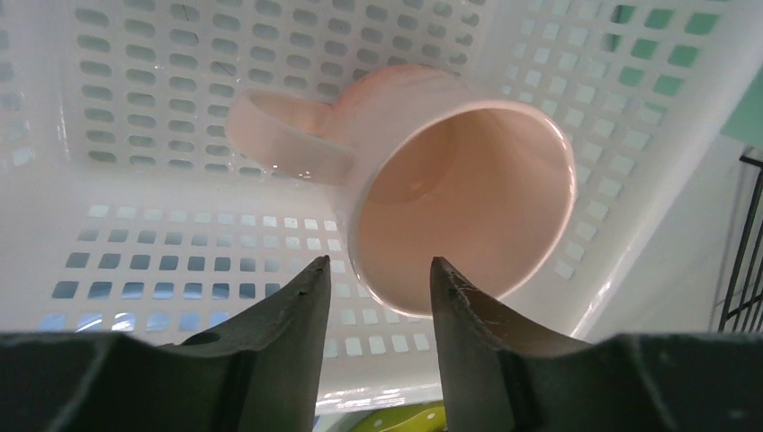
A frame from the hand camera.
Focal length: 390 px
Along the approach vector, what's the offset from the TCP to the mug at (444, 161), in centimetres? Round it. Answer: approx. 8 centimetres
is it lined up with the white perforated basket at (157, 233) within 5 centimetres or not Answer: no
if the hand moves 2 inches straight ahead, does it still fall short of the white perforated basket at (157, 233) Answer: no
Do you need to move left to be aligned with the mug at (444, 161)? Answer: no
